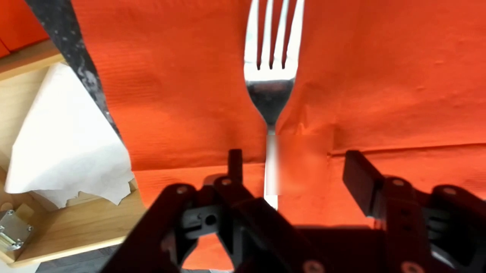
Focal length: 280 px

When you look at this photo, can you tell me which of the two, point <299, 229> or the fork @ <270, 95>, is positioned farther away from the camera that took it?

The fork @ <270, 95>.

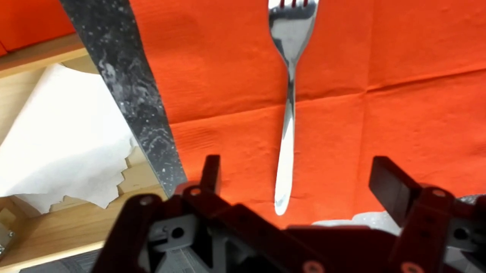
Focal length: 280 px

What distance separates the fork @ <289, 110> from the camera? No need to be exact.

0.18 m.

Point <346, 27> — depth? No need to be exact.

0.16 m.

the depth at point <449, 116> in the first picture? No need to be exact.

0.16 m.

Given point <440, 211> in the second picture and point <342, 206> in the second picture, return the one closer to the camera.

Point <440, 211> in the second picture.

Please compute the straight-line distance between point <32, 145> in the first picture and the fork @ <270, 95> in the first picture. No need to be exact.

0.32 m.

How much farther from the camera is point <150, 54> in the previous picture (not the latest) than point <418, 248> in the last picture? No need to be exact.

0.06 m.

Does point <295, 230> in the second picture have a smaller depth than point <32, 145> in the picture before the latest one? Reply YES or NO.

YES.

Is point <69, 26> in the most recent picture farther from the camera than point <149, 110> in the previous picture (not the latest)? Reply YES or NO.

YES.

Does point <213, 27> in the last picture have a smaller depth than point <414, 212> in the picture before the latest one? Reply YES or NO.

NO.

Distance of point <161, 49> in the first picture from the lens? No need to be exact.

0.13 m.

